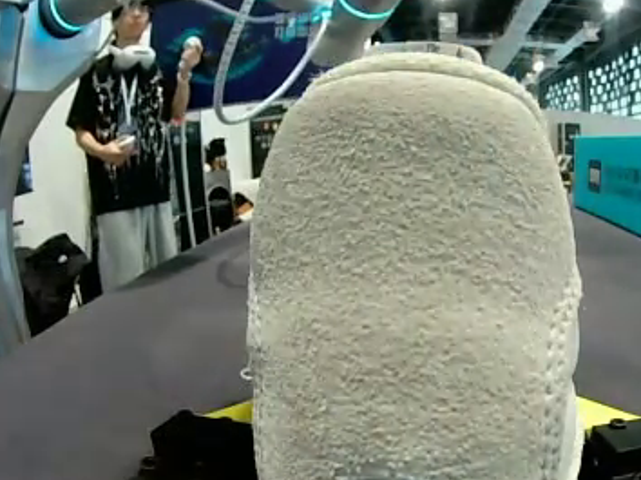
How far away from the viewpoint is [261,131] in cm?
467.6

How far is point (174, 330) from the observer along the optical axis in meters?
0.276

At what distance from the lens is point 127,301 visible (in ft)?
1.155

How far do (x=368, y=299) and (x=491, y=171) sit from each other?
27 millimetres

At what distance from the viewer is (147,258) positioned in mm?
1449

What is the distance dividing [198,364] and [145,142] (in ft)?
4.411

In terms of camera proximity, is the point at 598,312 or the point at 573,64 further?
the point at 573,64

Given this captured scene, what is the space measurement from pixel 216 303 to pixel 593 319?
29.7 cm

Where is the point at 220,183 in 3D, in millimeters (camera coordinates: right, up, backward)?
(-968, 522, -3510)

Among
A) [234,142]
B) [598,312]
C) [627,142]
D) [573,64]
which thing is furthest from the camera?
[573,64]

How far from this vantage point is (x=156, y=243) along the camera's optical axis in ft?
4.826

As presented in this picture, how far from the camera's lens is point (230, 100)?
183.7 cm

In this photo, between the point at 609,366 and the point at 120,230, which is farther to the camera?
the point at 120,230

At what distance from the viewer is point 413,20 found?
6.540 meters

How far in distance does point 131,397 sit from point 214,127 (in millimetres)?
3865

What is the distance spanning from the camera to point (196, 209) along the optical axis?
2705 mm

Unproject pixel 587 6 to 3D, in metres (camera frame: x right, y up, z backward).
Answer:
(4.364, 4.353, -4.601)

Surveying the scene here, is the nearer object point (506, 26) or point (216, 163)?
point (216, 163)

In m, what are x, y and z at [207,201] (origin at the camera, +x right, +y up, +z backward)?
(-0.951, 0.312, -3.068)

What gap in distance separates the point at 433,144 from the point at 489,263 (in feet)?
0.066

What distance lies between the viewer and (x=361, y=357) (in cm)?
5.1

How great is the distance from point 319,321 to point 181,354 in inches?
8.41

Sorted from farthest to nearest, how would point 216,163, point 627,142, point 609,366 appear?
point 216,163, point 627,142, point 609,366
